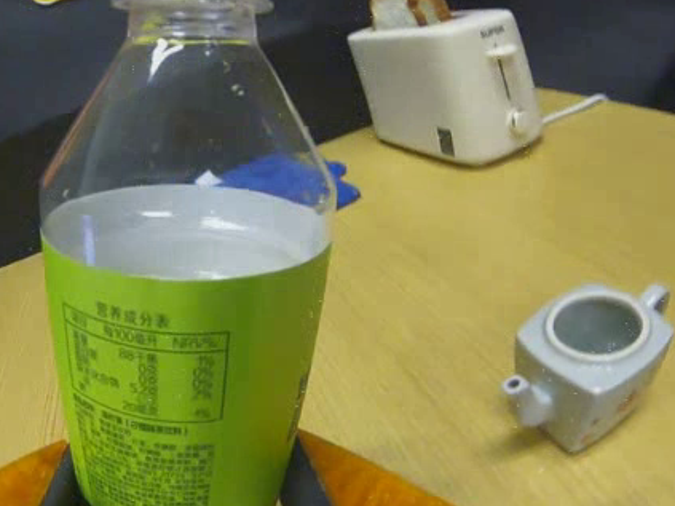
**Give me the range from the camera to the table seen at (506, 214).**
42.6 cm

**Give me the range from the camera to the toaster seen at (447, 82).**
46.3 cm

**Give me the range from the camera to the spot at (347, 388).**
27.7 cm

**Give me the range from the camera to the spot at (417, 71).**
49.4 cm

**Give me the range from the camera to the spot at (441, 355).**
28.7 cm

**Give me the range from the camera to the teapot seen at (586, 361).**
18.5 cm

